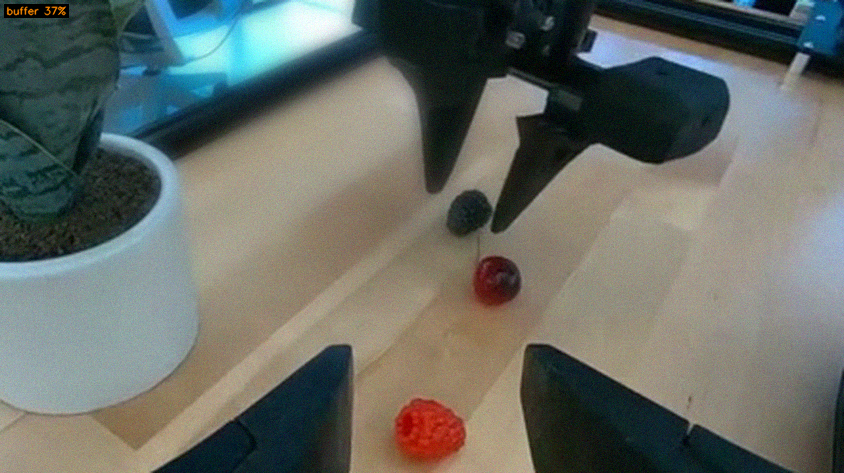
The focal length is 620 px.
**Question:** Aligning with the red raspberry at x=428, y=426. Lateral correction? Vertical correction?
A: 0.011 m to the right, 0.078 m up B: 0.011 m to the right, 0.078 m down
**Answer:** B

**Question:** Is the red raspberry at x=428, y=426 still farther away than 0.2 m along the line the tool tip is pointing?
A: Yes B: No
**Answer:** B

